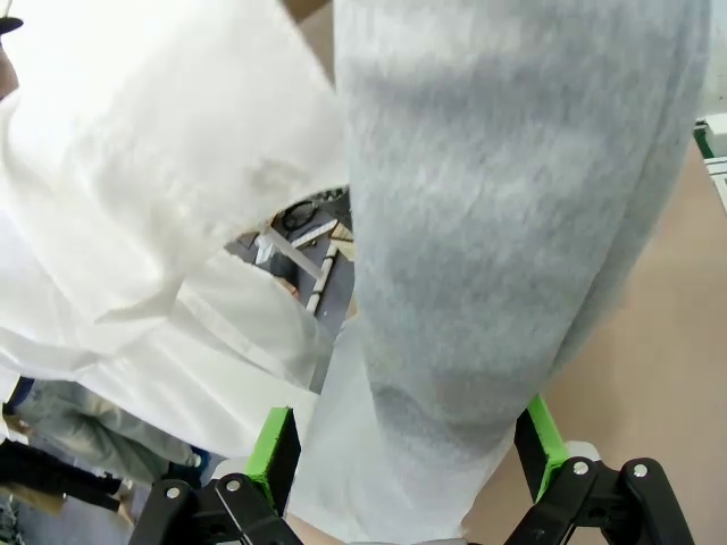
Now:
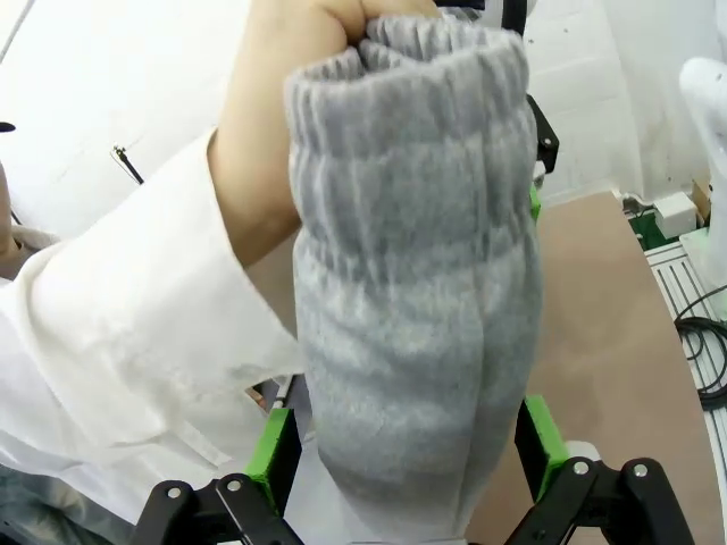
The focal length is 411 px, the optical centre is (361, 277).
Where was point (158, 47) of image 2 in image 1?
out of view
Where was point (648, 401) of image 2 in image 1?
[705, 311]
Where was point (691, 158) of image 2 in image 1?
out of view
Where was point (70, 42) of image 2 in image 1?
out of view
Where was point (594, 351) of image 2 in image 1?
[651, 250]
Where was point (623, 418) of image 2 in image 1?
[679, 326]
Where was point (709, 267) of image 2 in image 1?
out of view
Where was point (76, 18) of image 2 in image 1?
out of view
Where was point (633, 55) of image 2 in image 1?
out of view
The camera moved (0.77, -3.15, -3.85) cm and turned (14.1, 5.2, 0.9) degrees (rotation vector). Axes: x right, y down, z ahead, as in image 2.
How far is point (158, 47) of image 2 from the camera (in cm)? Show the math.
Same point in image 1: out of view, so can't triangulate
Estimated depth ≈ 153.6 cm
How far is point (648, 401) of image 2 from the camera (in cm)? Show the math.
Same point in image 1: (705, 311)
Lens distortion: too large to triangulate
Estimated depth ≈ 40.1 cm
